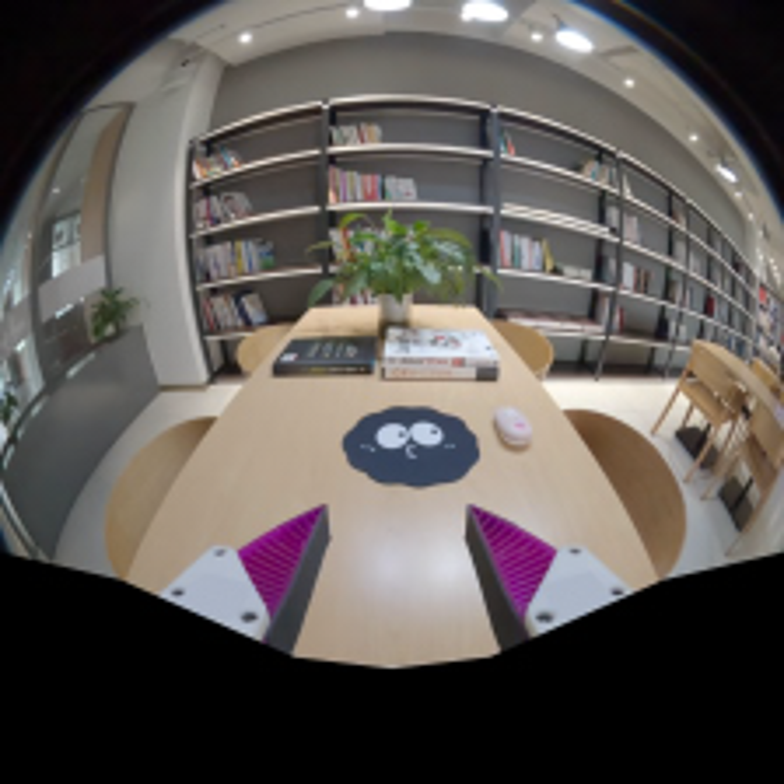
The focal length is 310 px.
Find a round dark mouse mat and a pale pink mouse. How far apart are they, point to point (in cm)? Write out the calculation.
Round dark mouse mat: pixel (411, 446), depth: about 48.6 cm
Pale pink mouse: pixel (516, 428), depth: about 46.9 cm
Difference across the image: about 17.4 cm
Depth difference = 48.6 - 46.9 = 1.7 cm
Straight-line distance = sqrt(difference across the image^2 + depth difference^2) = sqrt(17.4^2 + 1.7^2) = 17.5 cm
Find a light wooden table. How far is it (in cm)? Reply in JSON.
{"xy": [211, 456], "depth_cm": 45.4}
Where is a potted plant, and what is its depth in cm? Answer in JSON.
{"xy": [397, 257], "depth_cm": 73.6}
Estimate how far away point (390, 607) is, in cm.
26.0
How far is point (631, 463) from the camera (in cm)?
49.3
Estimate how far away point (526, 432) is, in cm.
46.4
